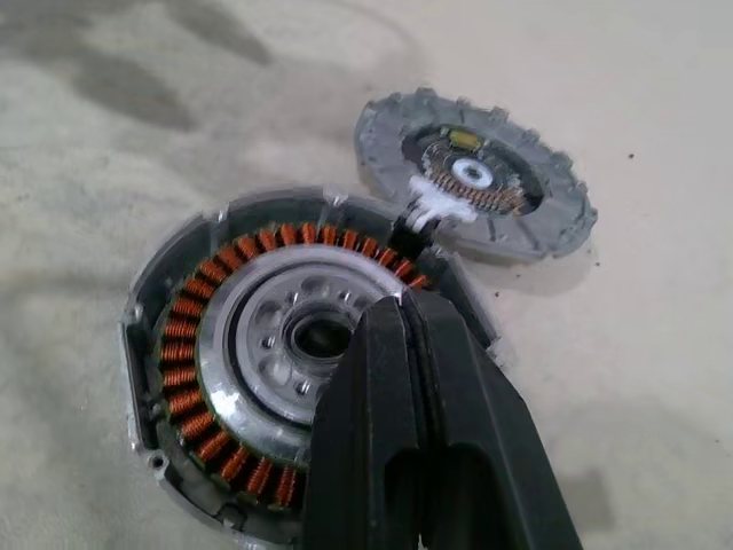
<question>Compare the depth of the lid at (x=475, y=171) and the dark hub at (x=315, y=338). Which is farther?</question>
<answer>the lid</answer>
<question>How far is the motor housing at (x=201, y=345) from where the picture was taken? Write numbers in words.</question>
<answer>eleven centimetres</answer>
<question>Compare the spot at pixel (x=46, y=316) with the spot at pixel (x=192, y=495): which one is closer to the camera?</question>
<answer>the spot at pixel (x=192, y=495)</answer>
